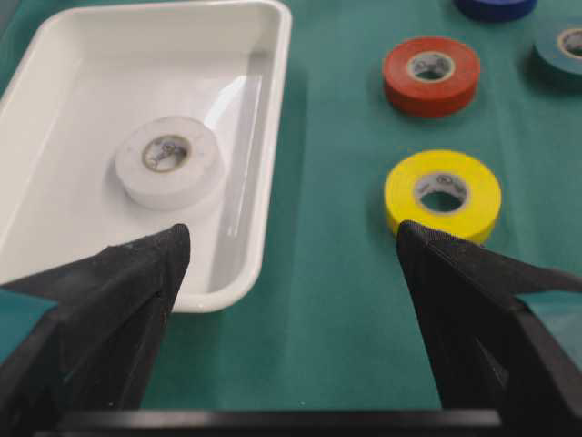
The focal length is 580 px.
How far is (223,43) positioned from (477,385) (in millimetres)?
447

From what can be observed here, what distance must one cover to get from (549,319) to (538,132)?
0.37m

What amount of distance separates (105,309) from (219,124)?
1.228 ft

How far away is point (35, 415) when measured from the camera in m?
0.09

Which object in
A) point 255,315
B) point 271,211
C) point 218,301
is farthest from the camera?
point 271,211

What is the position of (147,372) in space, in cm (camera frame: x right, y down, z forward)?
(-3.2, 3.8, 13.7)

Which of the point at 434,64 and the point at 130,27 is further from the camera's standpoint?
the point at 130,27

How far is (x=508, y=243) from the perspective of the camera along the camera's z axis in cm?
37.6

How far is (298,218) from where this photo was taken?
16.06 inches

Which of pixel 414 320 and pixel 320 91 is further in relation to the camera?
pixel 320 91

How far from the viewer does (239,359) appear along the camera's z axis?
0.35 metres

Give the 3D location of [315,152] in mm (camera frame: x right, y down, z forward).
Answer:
(24, -47, 442)

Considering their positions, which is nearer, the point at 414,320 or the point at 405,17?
the point at 414,320

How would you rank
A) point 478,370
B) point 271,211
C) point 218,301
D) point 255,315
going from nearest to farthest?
1. point 478,370
2. point 218,301
3. point 255,315
4. point 271,211

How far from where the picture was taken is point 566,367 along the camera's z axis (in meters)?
0.09

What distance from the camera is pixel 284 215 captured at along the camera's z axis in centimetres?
41.1

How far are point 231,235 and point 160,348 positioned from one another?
91 mm

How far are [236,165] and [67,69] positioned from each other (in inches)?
8.00

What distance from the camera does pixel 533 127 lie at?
431 mm

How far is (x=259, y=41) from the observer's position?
510 millimetres

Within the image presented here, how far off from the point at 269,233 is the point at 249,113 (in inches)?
4.80

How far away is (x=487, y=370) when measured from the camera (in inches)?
4.92

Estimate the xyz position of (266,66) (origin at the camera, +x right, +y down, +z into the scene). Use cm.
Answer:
(-1.4, -12.7, 50.2)
